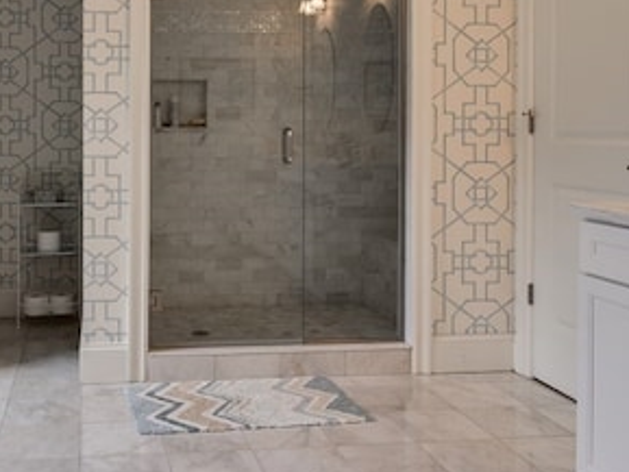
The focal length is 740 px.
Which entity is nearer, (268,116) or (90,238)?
(90,238)

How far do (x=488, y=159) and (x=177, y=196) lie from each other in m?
1.54

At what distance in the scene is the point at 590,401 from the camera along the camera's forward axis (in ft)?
7.67

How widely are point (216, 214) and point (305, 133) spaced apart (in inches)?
25.5

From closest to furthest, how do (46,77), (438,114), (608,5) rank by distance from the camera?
(608,5)
(438,114)
(46,77)

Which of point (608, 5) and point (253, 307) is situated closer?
point (608, 5)

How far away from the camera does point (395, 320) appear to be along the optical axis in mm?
3839

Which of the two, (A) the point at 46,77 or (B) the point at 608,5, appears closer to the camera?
(B) the point at 608,5

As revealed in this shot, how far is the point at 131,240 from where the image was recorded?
3.25 m

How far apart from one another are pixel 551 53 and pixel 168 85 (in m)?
1.77

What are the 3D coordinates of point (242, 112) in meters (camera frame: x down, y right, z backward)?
(-0.66, -0.39, -3.89)

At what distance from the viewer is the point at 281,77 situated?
387cm

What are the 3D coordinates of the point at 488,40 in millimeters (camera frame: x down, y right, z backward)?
(-929, 803, -3581)

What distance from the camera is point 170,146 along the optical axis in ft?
12.2

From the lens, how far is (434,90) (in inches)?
139

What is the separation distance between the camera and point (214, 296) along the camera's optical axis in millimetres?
3839

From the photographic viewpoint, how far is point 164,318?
360 centimetres

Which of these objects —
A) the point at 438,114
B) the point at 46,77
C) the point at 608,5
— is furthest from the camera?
the point at 46,77

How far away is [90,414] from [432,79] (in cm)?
212

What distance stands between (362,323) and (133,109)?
1.58m

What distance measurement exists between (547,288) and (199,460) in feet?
5.86

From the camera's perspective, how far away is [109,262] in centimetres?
326

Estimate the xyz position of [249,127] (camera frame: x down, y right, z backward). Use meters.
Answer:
(-0.59, -0.35, -3.93)
